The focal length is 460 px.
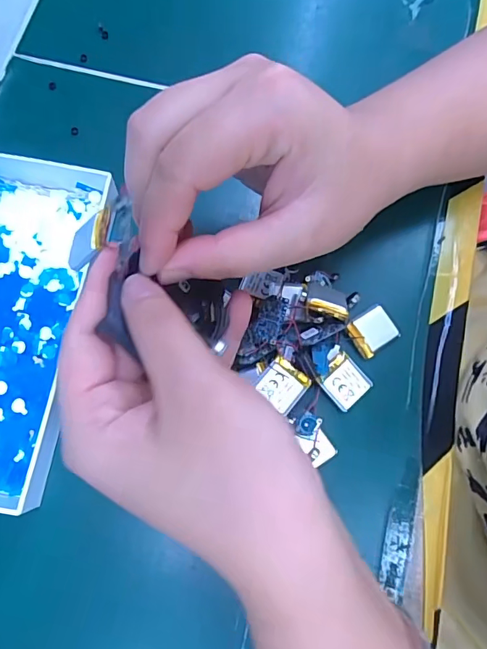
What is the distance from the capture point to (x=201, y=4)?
12.46 inches

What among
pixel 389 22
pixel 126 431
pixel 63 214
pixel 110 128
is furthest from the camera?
pixel 389 22

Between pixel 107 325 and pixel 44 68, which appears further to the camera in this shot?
pixel 44 68

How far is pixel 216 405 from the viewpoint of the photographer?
0.478 feet

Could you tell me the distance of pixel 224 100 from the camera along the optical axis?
0.15 m

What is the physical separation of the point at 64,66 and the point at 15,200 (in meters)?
0.10

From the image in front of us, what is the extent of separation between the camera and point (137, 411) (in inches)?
6.00

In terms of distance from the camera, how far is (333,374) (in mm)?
244

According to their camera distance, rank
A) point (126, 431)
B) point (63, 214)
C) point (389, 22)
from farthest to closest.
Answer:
point (389, 22) > point (63, 214) > point (126, 431)

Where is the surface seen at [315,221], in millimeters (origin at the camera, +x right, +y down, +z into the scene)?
(26, -39, 176)

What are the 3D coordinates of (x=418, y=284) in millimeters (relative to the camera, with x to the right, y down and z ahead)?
(94, -23, 267)

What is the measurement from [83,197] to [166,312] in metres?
0.14

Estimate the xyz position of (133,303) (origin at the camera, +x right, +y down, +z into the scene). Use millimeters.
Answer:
(-41, -8, 163)

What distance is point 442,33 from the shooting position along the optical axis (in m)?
0.32

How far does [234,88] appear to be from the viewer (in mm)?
151

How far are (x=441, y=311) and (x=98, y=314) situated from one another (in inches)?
7.38

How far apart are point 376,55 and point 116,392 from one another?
28.6 cm

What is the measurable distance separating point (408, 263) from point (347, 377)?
75mm

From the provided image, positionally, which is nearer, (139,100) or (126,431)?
(126,431)

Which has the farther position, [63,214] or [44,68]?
[44,68]

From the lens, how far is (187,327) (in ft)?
0.52

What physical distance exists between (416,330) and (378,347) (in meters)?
0.03

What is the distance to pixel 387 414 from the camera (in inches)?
9.72
